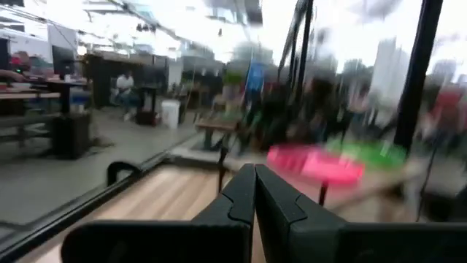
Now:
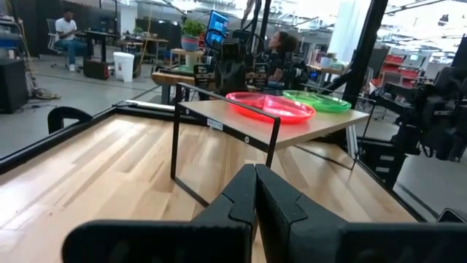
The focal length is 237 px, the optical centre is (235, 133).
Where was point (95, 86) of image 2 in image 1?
[144, 133]
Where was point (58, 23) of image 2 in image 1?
[118, 81]
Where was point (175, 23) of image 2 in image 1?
[216, 74]
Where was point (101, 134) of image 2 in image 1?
[151, 186]
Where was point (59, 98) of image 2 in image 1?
[114, 145]
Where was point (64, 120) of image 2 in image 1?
[119, 173]
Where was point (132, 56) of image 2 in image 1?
[178, 106]
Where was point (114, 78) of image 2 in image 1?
[161, 126]
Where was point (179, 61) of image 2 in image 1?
[220, 109]
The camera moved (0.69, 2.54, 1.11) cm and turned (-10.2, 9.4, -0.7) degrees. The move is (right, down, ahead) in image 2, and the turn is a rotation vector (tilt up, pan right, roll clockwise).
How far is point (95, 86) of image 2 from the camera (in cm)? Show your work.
In image 1: (144, 133)
Lens distortion: small
With the camera's turn undone = (144, 133) rotated by (10.2, -9.4, 0.7) degrees = (94, 87)
Parallax in x = 94 - 95 = -1 px, too small to triangulate
Estimated depth ≈ 437.6 cm
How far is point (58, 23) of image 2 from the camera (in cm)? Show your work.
In image 1: (118, 81)
Lens distortion: small
With the camera's turn undone = (118, 81) rotated by (10.2, -9.4, 0.7) degrees = (56, 24)
Parallax in x = 56 - 58 = -2 px, too small to triangulate
Estimated depth ≈ 459.5 cm
